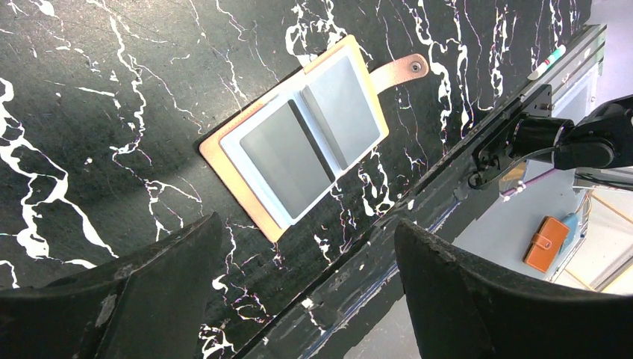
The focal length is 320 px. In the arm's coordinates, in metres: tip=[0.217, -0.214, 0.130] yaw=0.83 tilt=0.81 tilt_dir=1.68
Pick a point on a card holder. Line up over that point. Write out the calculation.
Card holder: at (302, 138)
Going straight down, the gripper lands at: (222, 170)
Gap right in the picture: about 0.067 m
Gap up in the picture: about 0.018 m
Picture right, in the arm's axes = (cos(yaw), sin(yaw)) = (cos(0.83), sin(0.83)) = (0.675, 0.738)
Picture up, in the arm's axes = (-sin(yaw), cos(yaw)) = (-0.738, 0.675)
Move = gap right * picture right + gap up * picture up = 0.067 * (0.675, 0.738) + 0.018 * (-0.738, 0.675) = (0.032, 0.062) m
Goal = tip + move = (0.217, -0.214) + (0.032, 0.062) = (0.249, -0.152) m
Length of the move = sqrt(0.032^2 + 0.062^2) = 0.070 m
Already lined up (within 0.02 m)? 0.070 >= 0.02, so no
